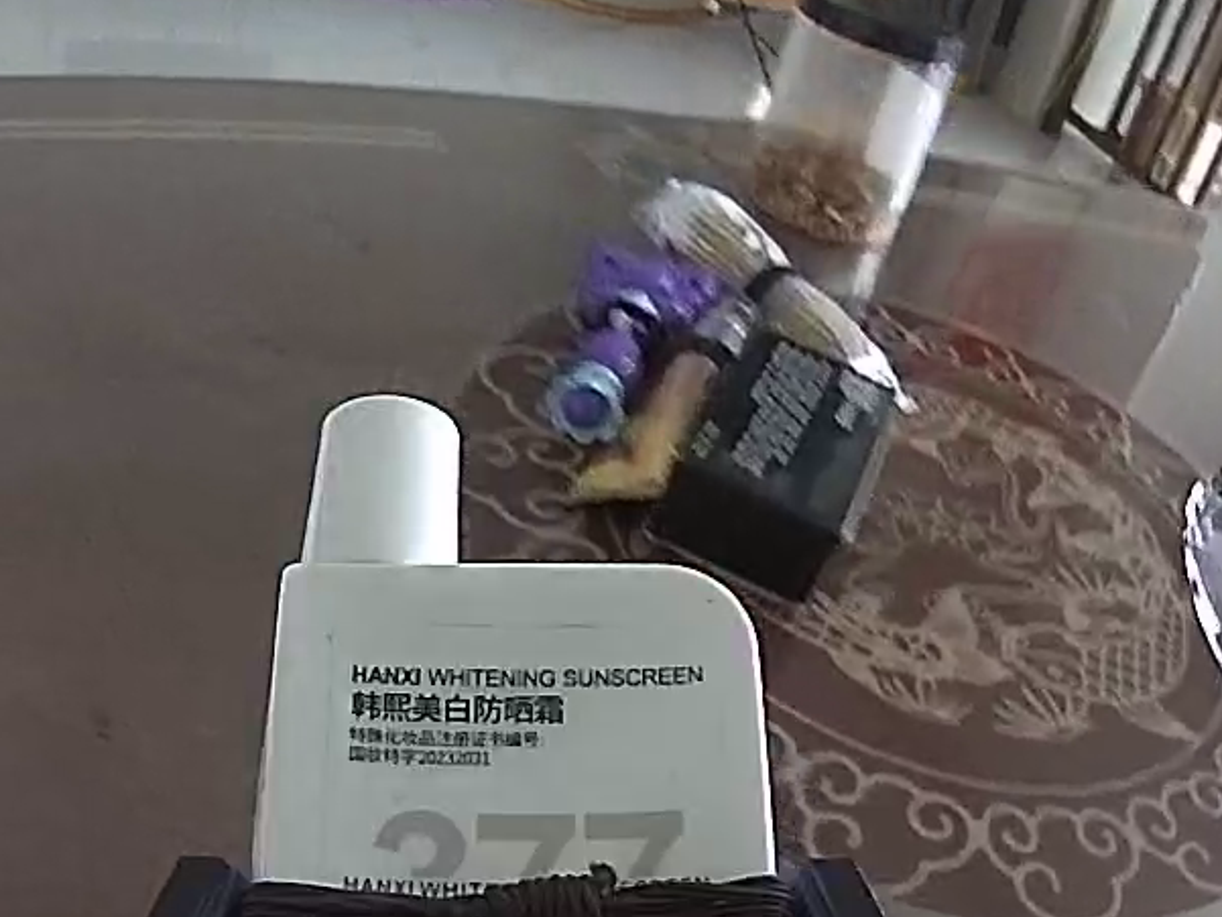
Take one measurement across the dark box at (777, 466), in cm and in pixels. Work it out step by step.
Real size ≈ 5.7 cm
Opposite edges: (695, 427), (862, 507)
Size in the image = sqrt((862 - 695)^2 + (507 - 427)^2) = 185 px
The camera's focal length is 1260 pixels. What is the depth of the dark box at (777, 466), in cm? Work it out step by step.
Distance from the camera = focal length * real size / size in the image = 1260 * 5.7 / 185 = 38.8 cm
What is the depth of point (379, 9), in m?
2.195
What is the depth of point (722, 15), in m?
2.394
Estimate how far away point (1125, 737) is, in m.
0.368
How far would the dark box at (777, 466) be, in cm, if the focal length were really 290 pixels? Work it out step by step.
Distance from the camera = focal length * real size / size in the image = 290 * 5.7 / 185 = 8.9 cm
